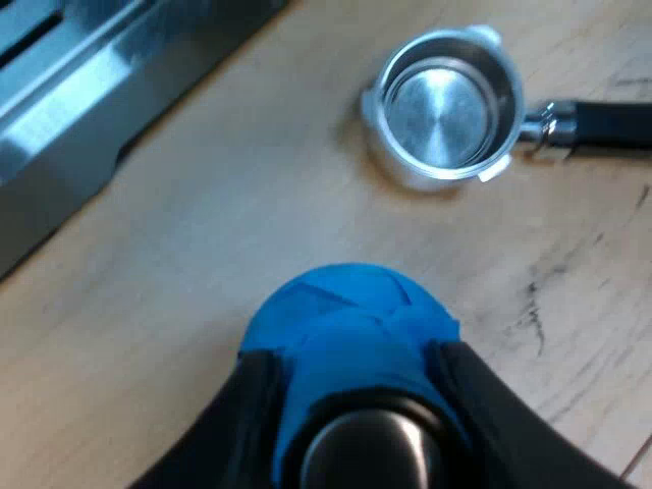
> distance camera the spot at (446, 281)
(A) 0.110 metres
(B) 0.172 metres
(C) 0.269 metres
(D) 0.422 metres
(C)
> distance camera the spot at (584, 323)
(A) 0.477 metres
(B) 0.829 metres
(C) 0.275 metres
(D) 0.158 metres
(C)
> distance camera the spot at (119, 331)
(A) 0.470 metres
(B) 0.245 metres
(B)
> distance camera the spot at (609, 76)
(A) 0.168 metres
(B) 0.052 metres
(C) 0.300 metres
(D) 0.094 metres
(C)
> distance camera the spot at (164, 197)
(A) 0.258 metres
(B) 0.398 metres
(A)
> distance camera the spot at (404, 373)
(A) 0.089 metres
(B) 0.024 metres
(C) 0.046 metres
(D) 0.171 metres
(A)
> I'd like the distance from the camera to the spot at (52, 40).
(A) 0.204 metres
(B) 0.102 metres
(A)
